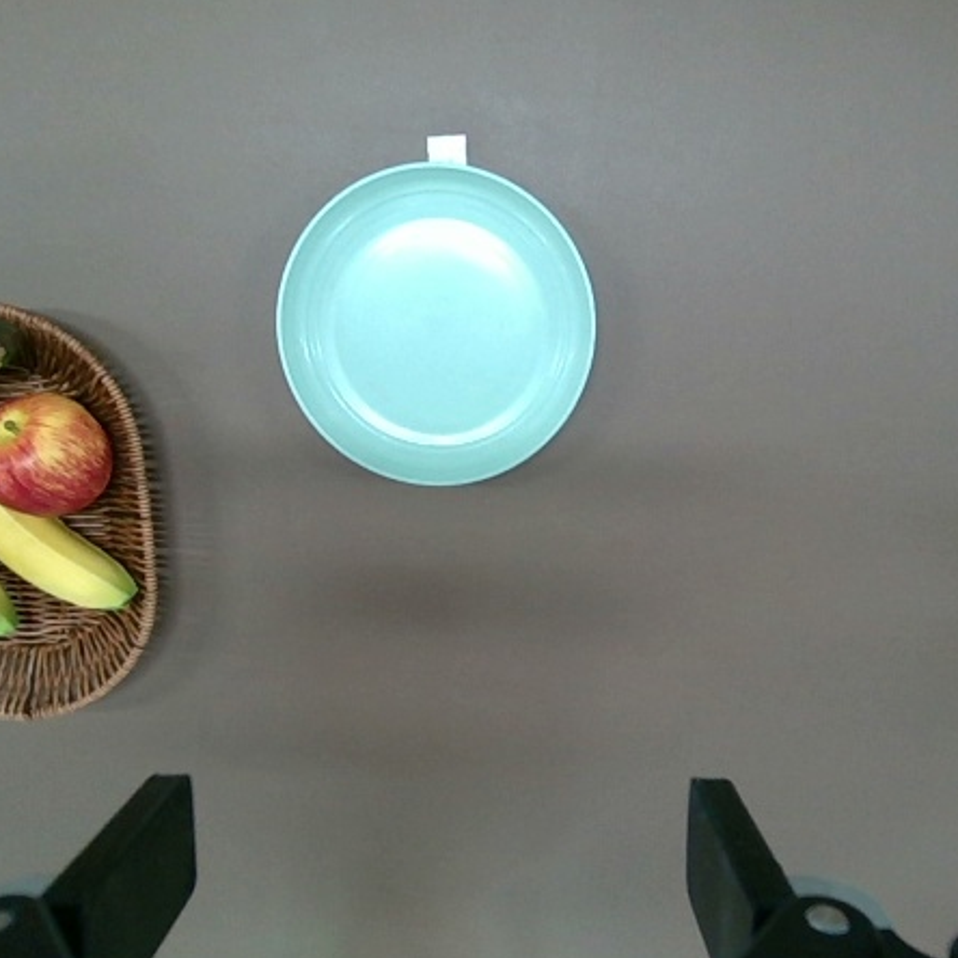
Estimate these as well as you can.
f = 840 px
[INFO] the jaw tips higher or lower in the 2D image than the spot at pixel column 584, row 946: higher
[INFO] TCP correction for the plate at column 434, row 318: left 3 centimetres; up 13 centimetres
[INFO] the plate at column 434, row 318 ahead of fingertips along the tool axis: 38 centimetres
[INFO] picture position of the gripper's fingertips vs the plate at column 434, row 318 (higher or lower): lower
